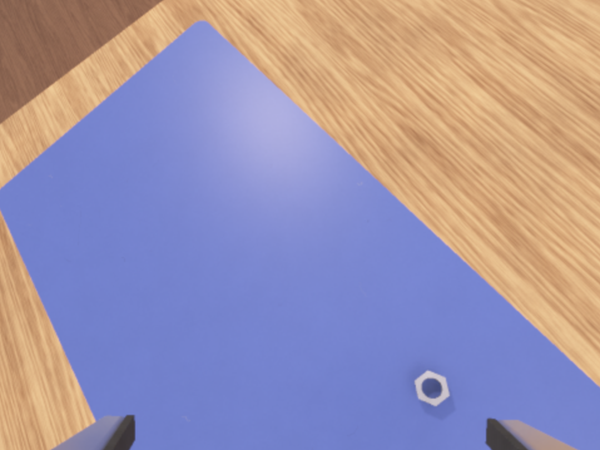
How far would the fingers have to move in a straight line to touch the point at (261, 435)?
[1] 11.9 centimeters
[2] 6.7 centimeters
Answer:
1
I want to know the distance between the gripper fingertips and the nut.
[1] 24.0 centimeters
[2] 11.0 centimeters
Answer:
2
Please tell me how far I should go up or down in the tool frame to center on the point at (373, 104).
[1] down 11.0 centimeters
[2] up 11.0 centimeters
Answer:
2
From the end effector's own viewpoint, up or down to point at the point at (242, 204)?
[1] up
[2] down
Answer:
1
